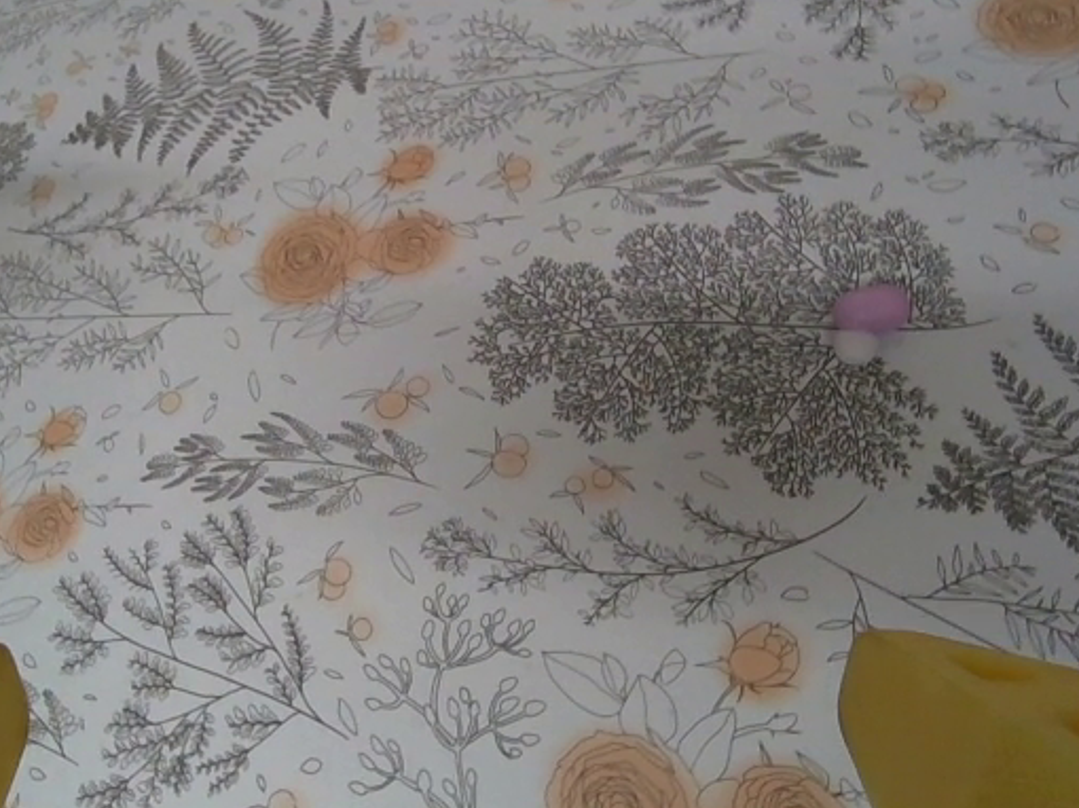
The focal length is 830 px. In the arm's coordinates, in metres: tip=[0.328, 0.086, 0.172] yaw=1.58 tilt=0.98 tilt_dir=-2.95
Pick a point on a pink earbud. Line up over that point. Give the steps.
Pink earbud: at (868, 307)
Spot straight below the gripper: (580, 761)
Offset right in the picture ≈ 0.101 m
Offset up in the picture ≈ 0.120 m
Picture right, in the arm's axes = (cos(yaw), sin(yaw)) = (cos(1.58), sin(1.58)) = (-0.009, 1.000)
Picture up, in the arm's axes = (-sin(yaw), cos(yaw)) = (-1.000, -0.009)
Move = offset right * picture right + offset up * picture up = 0.101 * (-0.009, 1.000) + 0.120 * (-1.000, -0.009) = (-0.121, 0.100) m
Goal = tip + move = (0.328, 0.086) + (-0.121, 0.100) = (0.207, 0.186) m
Length of the move = sqrt((-0.121)^2 + 0.100^2) = 0.157 m
Lined up before moving (within 0.02 m)? 0.157 >= 0.02, so no
